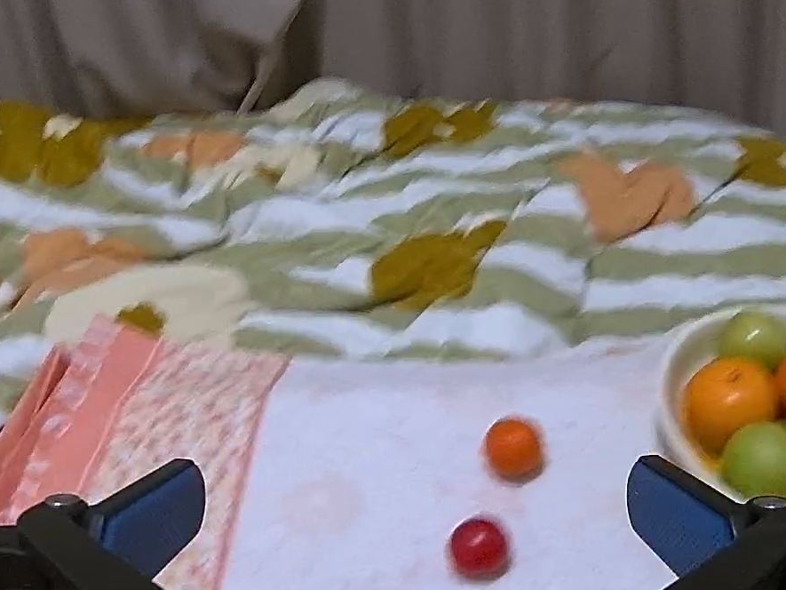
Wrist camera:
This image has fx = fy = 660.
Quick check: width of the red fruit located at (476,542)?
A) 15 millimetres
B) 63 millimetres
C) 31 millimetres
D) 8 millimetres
C
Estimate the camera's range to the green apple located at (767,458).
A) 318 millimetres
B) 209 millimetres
A
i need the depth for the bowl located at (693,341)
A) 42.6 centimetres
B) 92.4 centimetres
A
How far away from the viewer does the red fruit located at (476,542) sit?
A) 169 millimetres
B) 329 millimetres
B
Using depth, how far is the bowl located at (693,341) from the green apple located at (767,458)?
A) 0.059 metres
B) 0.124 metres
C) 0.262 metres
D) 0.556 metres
B
